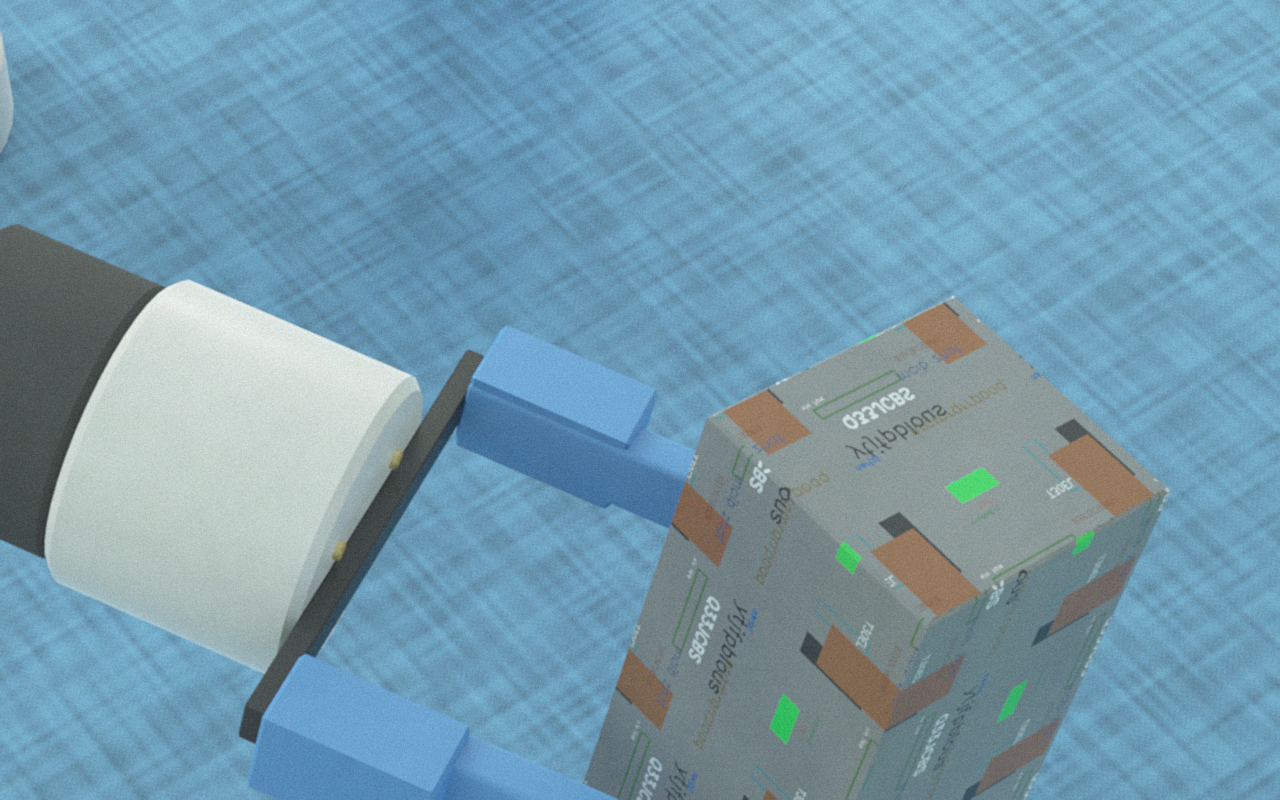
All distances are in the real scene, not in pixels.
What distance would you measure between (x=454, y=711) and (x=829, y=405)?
0.309 meters

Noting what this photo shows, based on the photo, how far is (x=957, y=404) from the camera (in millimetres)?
820

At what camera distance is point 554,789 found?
83.2cm

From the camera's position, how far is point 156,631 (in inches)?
43.63

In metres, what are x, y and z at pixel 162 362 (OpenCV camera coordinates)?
(-0.108, -0.009, 0.858)

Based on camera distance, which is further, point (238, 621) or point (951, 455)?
point (238, 621)

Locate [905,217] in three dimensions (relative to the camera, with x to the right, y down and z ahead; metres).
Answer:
(0.085, -0.059, 1.214)

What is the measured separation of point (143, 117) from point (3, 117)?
4.7cm

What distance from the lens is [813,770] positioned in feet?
2.680

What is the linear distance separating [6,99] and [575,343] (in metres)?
0.206

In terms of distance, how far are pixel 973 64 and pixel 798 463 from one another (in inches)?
19.10

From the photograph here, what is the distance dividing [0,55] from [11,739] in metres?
0.247

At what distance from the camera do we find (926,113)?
1243 mm

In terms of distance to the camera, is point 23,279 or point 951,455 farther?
point 23,279

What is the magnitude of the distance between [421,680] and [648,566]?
0.256 ft

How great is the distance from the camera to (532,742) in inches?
42.68

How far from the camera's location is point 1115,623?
3.648 feet

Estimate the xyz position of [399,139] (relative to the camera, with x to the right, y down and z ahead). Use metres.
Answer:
(-0.079, -0.085, 1.235)

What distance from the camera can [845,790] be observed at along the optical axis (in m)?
0.811

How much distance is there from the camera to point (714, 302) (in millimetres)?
1191
